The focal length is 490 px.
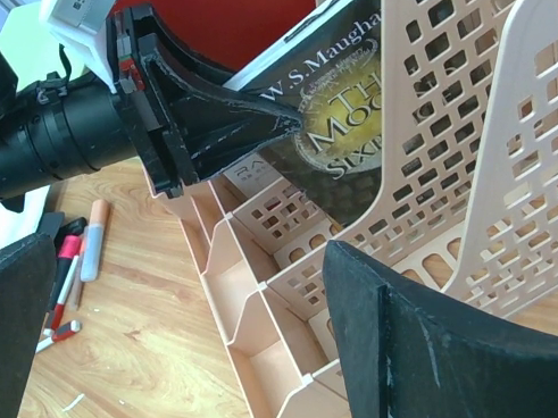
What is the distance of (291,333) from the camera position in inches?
14.98

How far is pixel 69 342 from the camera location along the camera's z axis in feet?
1.86

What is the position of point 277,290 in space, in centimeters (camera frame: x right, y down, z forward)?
(-0.2, 6.3, 39.1)

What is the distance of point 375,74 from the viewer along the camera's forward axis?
320mm

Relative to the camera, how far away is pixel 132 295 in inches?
22.09

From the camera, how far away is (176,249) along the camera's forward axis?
56.6cm

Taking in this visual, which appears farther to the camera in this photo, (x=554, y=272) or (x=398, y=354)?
(x=554, y=272)

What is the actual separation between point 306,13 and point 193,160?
0.459 feet

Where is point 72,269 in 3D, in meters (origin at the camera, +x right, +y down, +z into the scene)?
(-0.274, 0.081, 0.619)

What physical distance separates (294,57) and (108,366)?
40.5 cm

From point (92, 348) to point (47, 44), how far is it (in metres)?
0.38

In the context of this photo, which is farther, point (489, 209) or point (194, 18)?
point (194, 18)

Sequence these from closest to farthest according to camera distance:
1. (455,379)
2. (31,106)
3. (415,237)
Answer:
(455,379) < (31,106) < (415,237)

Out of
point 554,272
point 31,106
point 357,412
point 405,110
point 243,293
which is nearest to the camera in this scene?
point 357,412

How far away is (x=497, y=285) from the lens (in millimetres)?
341

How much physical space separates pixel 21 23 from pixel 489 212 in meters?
0.67

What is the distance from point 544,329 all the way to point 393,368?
1.075 feet

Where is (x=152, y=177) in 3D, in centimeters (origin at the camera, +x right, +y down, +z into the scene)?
(-7.6, -1.9, 28.7)

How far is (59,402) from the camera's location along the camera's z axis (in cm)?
53.1

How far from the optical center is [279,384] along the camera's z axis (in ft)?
1.40

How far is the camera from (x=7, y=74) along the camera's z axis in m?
0.24

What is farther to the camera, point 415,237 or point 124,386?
point 124,386

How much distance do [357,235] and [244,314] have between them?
0.11 metres
